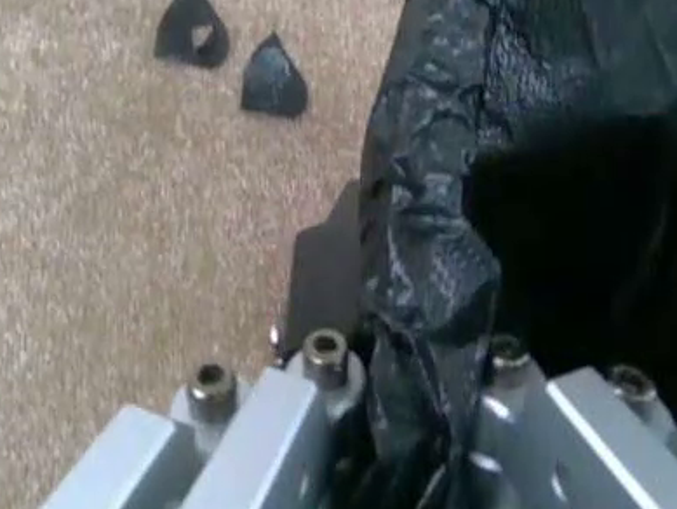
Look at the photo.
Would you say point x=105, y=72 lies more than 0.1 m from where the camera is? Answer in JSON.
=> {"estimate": true}
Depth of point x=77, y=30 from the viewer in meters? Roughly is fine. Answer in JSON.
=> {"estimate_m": 0.33}
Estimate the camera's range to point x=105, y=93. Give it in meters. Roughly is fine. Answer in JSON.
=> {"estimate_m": 0.33}
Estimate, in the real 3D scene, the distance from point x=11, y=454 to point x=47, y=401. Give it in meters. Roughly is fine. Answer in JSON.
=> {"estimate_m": 0.02}
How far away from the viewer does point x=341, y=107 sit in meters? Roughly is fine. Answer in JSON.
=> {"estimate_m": 0.39}
